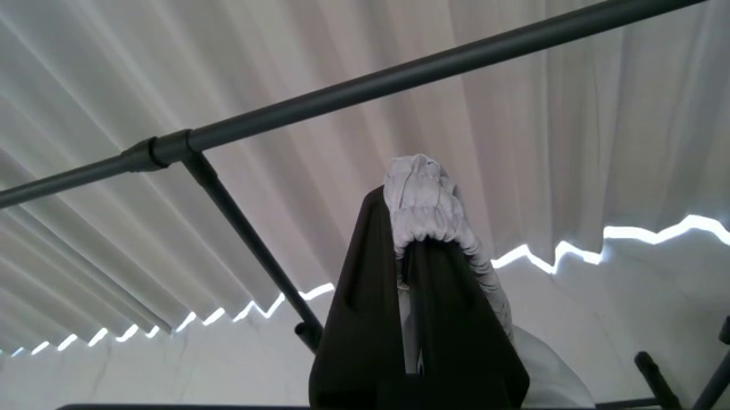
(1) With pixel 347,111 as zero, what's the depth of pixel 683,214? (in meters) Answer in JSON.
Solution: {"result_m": 0.24}
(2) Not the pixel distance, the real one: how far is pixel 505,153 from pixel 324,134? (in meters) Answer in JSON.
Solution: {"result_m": 0.56}
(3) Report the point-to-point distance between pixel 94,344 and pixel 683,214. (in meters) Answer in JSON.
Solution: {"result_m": 2.62}
